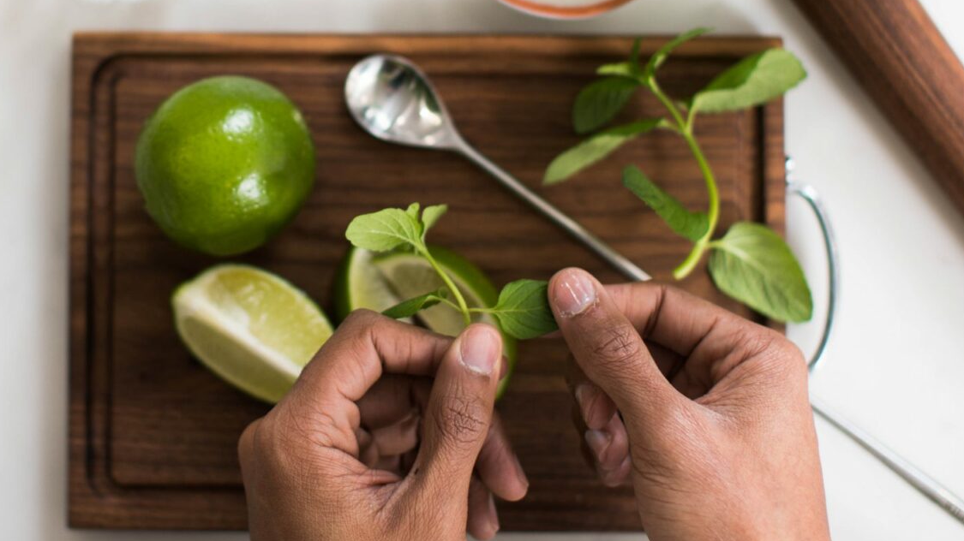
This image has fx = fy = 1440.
Operator: How far back from the lens is the mint sprig seen at (727, 92)? Give it in metres. Number only.
Robot: 0.464
Operator: Give an estimate of the distance between pixel (112, 51) and the whole lime seen at (224, 163). Give it in metres. Number only.
Robot: 0.080
Operator: Based on this photo, what's the distance between pixel (95, 472) and the mint sprig seen at (727, 92)? Give it in metres. Number only.
Robot: 0.248
Operator: For this image, is the camera closer to pixel (849, 250) or not, when compared with the whole lime seen at (224, 163)? Yes or no?
Robot: No
